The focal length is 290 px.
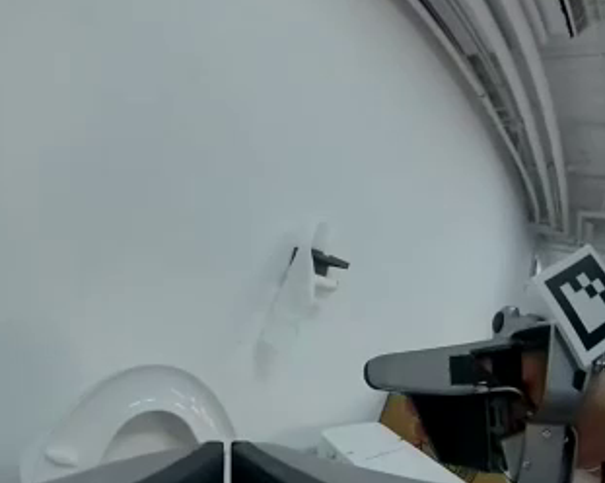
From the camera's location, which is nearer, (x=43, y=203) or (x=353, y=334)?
(x=43, y=203)

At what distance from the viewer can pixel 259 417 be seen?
901 millimetres

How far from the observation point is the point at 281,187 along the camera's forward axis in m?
0.916

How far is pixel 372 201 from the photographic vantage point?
123.0 centimetres

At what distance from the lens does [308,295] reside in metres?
0.863

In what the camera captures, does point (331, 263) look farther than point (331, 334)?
No

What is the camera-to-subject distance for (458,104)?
1858 millimetres

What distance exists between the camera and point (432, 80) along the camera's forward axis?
161.3cm

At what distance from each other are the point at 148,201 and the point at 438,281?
5.318 feet

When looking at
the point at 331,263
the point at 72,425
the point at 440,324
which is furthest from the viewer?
the point at 440,324

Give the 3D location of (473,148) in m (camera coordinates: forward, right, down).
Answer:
(2.039, 1.204, -0.663)

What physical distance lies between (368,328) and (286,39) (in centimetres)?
114.1

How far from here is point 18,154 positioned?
44.3 centimetres

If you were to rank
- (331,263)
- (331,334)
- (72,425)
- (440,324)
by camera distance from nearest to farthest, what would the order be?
(72,425) < (331,263) < (331,334) < (440,324)

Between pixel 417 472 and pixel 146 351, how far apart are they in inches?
40.45

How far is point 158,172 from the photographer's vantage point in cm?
66.1

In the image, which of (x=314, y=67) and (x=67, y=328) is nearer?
(x=67, y=328)

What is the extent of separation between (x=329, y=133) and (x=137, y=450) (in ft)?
3.490

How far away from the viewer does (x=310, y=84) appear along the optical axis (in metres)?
0.990

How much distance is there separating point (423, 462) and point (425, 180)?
128.2 centimetres

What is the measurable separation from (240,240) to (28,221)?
54.2 cm

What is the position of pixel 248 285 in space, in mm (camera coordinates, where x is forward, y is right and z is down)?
(844, -157, 127)

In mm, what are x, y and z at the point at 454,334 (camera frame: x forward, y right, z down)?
(2029, 1113, 617)
